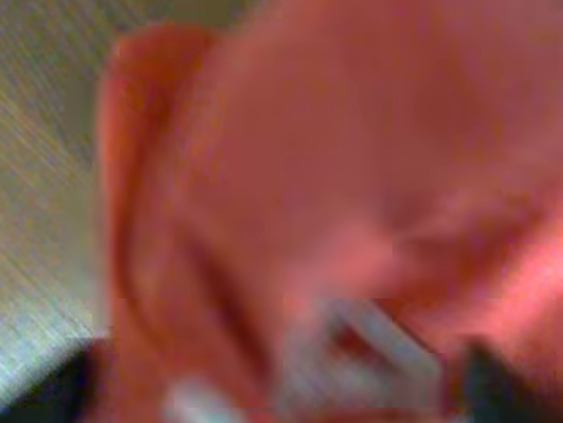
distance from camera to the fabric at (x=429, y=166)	17.9cm
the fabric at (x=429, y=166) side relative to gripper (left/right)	right
